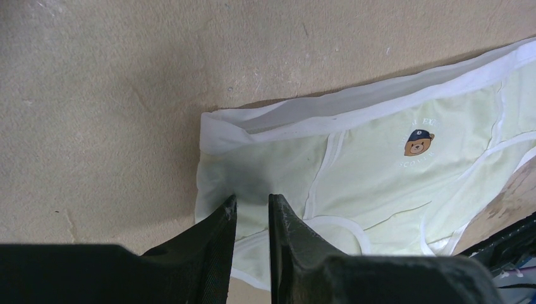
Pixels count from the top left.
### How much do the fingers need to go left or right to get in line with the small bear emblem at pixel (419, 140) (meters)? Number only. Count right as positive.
+0.106

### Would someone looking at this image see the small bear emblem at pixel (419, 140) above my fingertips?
yes

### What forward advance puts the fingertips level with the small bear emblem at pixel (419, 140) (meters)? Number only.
0.046

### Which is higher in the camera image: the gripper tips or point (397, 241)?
the gripper tips

